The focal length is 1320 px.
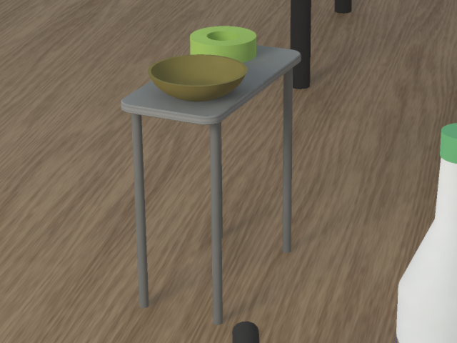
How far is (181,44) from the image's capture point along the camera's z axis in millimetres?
2024

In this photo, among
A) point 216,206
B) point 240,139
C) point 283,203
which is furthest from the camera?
point 240,139

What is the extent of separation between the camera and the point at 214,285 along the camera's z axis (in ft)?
3.986

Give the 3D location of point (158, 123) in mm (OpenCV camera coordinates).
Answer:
(-91, -62, 1715)

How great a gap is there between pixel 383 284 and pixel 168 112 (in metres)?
0.302

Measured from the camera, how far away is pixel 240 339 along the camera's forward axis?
106.6 centimetres

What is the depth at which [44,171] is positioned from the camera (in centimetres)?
157.2

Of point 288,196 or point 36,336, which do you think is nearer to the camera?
point 36,336

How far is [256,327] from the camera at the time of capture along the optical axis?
1084 millimetres

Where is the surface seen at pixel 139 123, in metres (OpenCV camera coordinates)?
(-0.080, -0.043, 1.189)

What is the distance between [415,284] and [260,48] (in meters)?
0.482

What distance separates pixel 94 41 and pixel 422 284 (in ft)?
4.086

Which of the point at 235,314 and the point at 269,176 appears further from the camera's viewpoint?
the point at 269,176

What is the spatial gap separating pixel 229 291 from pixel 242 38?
0.246m

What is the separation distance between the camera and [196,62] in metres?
1.218

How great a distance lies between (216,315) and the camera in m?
1.226

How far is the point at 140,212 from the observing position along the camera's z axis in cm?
122.2

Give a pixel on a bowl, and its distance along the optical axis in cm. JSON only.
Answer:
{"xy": [197, 75], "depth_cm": 121.3}
